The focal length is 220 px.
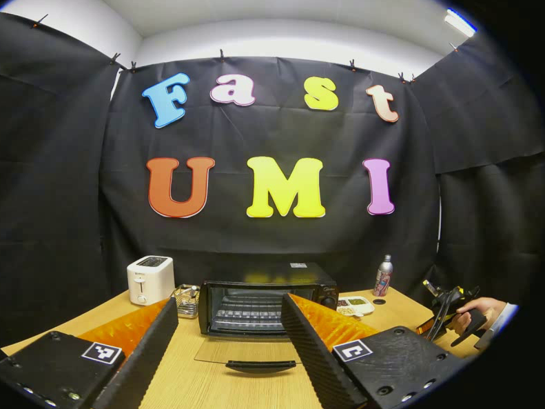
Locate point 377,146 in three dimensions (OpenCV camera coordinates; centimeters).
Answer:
(51.1, -30.4, 93.8)

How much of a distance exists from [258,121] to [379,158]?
0.592 metres

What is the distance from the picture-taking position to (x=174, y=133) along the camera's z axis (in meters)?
0.880

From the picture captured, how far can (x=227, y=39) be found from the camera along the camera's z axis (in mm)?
1054

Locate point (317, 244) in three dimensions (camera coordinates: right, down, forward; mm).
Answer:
(189, 182, 873)

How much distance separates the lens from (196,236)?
846 millimetres

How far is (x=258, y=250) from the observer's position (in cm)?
85.7

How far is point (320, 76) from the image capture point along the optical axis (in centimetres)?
98.3

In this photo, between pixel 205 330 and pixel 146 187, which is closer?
pixel 205 330

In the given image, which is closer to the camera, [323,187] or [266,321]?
[266,321]

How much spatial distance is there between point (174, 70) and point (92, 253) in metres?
1.134

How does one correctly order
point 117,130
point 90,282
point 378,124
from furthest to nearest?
1. point 378,124
2. point 117,130
3. point 90,282

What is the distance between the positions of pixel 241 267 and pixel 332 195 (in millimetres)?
532

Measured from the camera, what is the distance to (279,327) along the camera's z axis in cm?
47.8

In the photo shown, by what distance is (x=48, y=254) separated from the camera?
1.571 feet

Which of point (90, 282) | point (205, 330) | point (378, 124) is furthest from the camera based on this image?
point (378, 124)

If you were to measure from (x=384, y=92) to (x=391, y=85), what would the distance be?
0.289 ft

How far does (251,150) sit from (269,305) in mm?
688

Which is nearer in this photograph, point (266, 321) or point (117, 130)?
point (266, 321)

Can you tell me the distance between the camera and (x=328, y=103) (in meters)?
0.978

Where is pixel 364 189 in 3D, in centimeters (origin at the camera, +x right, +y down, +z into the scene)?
(40.8, -7.3, 90.6)

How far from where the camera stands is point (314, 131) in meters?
0.958

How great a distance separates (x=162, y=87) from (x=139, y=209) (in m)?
0.716
